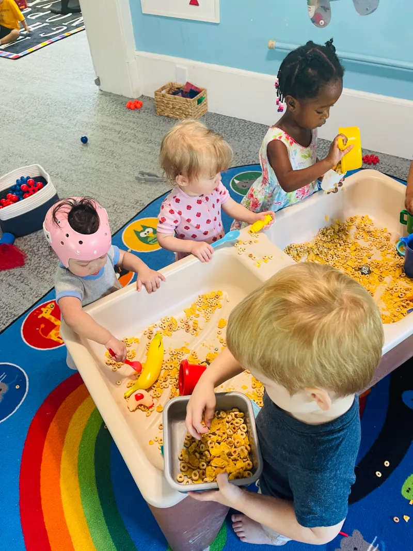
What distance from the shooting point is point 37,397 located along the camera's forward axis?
4.12 feet

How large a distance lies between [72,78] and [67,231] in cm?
275

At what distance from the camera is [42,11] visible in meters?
4.39

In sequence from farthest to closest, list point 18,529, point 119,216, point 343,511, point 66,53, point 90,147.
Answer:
1. point 66,53
2. point 90,147
3. point 119,216
4. point 18,529
5. point 343,511

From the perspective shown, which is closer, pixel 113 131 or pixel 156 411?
pixel 156 411

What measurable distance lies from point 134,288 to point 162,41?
211 cm

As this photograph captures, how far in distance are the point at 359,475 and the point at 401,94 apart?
1779 mm

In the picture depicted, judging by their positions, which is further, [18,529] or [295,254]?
[295,254]

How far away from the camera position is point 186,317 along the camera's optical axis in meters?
1.11

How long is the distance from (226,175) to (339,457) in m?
1.68

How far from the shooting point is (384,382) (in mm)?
1229

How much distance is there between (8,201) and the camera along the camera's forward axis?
5.88 feet

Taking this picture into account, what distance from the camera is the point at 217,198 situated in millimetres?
1182

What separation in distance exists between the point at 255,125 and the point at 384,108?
2.38 ft

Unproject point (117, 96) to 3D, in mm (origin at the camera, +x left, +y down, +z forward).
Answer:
(615, -1237, 2846)

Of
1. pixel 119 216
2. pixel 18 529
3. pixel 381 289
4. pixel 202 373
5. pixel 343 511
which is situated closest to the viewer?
pixel 343 511

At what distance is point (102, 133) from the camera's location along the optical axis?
249 centimetres

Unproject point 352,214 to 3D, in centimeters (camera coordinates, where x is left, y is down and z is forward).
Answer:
(-51, -22, 145)

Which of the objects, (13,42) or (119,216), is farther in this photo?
(13,42)

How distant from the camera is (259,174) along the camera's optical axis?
2057 millimetres

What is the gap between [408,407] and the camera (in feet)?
3.84

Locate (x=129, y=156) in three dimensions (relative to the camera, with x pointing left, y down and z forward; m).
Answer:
(0.43, -0.66, 2.29)

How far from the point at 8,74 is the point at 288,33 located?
2314 millimetres
